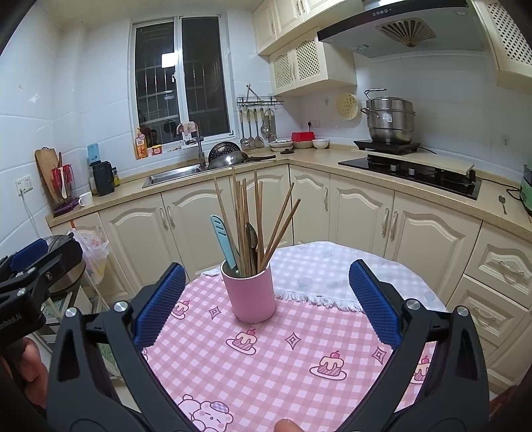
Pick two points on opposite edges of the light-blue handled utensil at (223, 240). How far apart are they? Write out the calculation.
True span ~ 10.2 cm
Opposite edges: (214, 215), (234, 270)
Span in the image = sqrt((234 - 214)**2 + (270 - 215)**2) = 59 px
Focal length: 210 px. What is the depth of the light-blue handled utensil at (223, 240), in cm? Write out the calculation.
Distance = focal length * true span / span in the image = 210 * 10.2 / 59 = 36.3 cm
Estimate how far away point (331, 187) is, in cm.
109.2
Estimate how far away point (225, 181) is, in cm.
124.6
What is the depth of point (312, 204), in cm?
129.8
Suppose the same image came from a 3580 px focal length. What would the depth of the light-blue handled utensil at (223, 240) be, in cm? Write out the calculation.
Distance = focal length * true span / span in the image = 3580 * 10.2 / 59 = 618.9 cm
